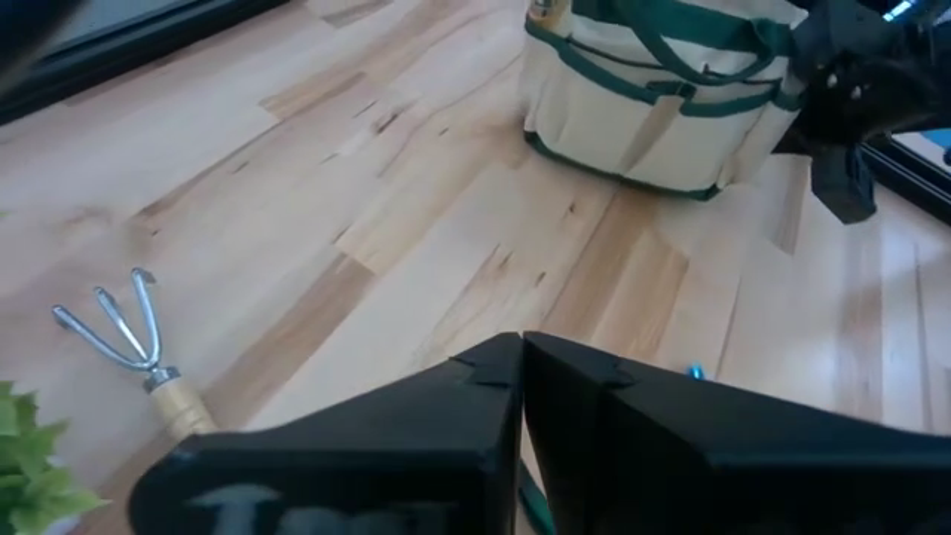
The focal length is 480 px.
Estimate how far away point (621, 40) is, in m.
0.301
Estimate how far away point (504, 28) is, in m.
0.488
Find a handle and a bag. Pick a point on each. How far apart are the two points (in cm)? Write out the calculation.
Handle: at (186, 416), depth ≈ 20.7 cm
Bag: at (661, 91), depth ≈ 32.2 cm
Difference in the image plane ≈ 31.0 cm
Depth difference = 32.2 - 20.7 = 11.5 cm
Straight-line distance = sqrt(difference in the image plane^2 + depth difference^2) = sqrt(31.0^2 + 11.5^2) = 33.1 cm
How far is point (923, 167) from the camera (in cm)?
55.5
